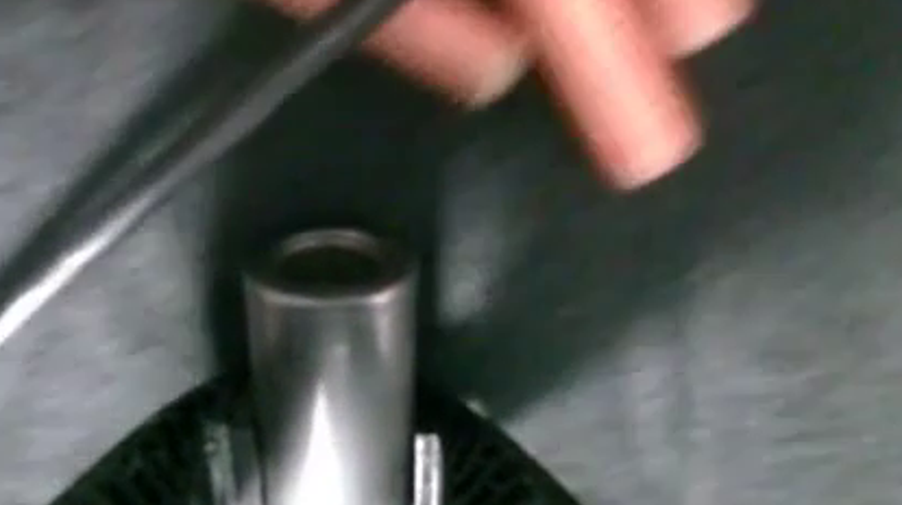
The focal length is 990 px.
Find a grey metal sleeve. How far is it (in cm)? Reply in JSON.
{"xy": [334, 395], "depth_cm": 11.0}
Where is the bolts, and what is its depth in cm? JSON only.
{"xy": [401, 22], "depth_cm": 10.4}
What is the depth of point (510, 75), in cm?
10.8
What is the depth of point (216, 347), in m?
0.131
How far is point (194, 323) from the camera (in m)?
0.129
